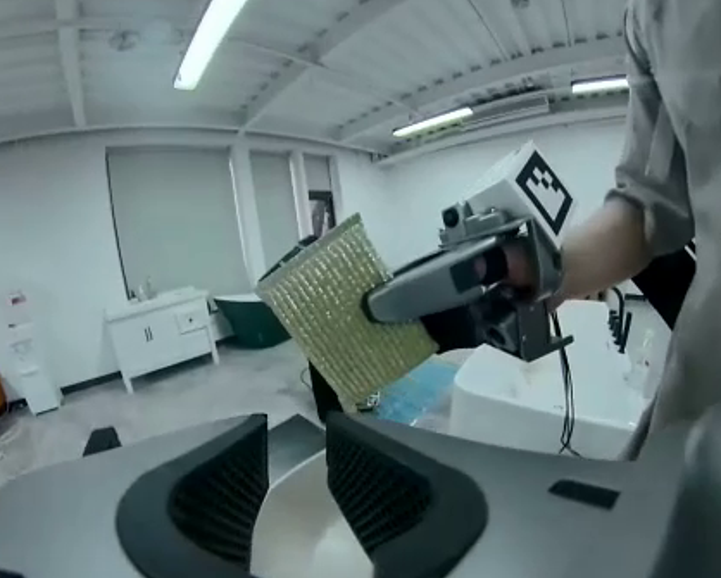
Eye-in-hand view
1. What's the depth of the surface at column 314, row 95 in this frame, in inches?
around 105.7 in
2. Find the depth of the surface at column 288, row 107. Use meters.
around 2.846 m
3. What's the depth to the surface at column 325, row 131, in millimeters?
around 3755 mm
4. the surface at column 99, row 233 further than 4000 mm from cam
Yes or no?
no
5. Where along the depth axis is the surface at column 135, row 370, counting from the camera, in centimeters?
around 178.7 cm
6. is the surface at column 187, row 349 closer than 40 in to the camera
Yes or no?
no
